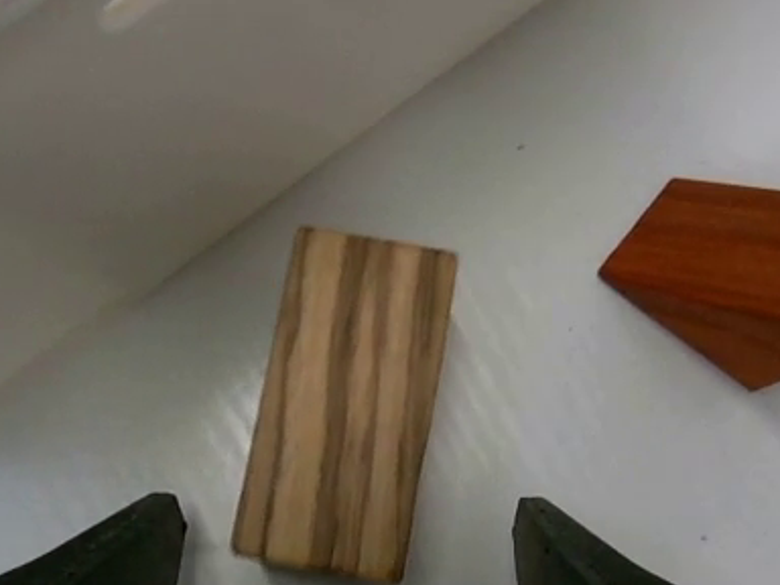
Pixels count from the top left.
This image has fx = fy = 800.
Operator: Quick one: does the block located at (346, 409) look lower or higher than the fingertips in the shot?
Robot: Higher.
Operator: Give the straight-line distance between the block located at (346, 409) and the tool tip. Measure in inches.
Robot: Approx. 0.9 in.
